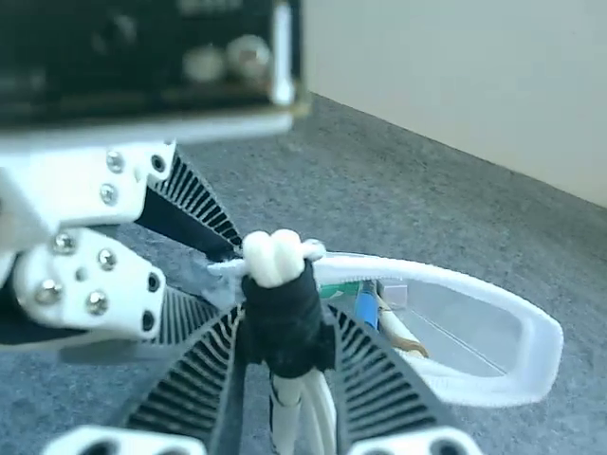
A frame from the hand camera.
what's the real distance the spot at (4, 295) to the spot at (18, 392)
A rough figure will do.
20 cm
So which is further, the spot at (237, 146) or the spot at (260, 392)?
The spot at (237, 146)
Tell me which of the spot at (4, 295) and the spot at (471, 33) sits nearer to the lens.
The spot at (4, 295)
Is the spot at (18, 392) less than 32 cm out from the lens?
Yes
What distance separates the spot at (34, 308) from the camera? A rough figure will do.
9 cm
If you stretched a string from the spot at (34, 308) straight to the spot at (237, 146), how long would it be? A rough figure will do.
36 cm
